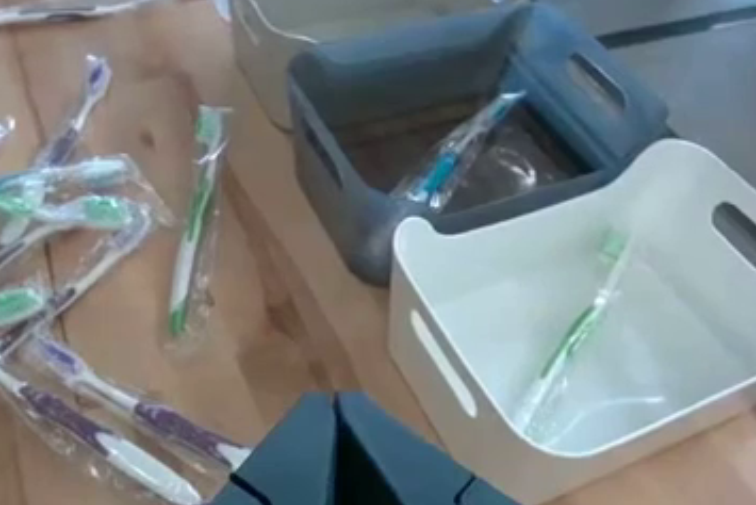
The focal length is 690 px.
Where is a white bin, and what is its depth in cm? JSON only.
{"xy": [716, 329], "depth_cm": 38.8}
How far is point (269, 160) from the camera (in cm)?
47.6
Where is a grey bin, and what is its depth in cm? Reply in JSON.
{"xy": [390, 88], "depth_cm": 45.5}
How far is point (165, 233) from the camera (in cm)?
43.5
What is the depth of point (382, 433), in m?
0.088
